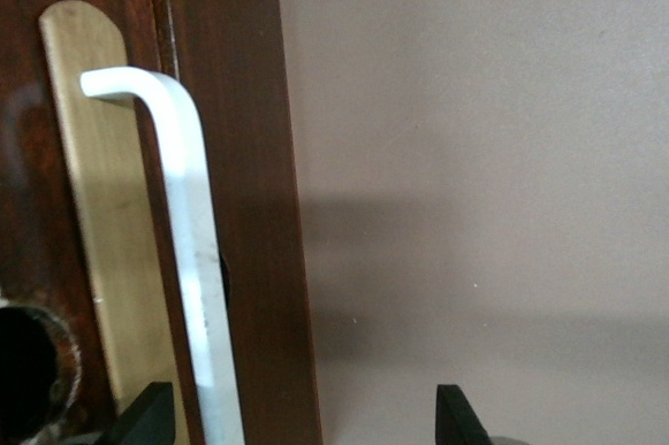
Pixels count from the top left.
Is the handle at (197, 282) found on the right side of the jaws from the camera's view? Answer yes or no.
no
